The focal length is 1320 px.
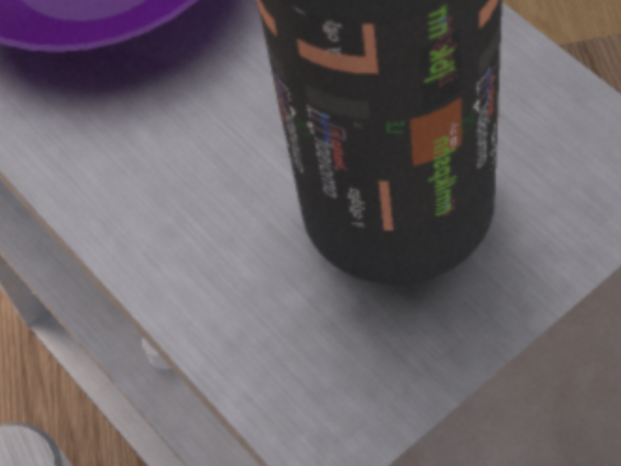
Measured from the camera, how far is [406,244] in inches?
18.53

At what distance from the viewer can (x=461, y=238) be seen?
482 millimetres

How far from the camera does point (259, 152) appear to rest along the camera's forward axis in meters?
0.534

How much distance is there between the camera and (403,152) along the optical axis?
422 millimetres

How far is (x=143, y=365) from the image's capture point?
0.731 m

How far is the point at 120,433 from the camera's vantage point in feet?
3.106

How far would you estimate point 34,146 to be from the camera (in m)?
0.547

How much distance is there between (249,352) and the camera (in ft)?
1.599
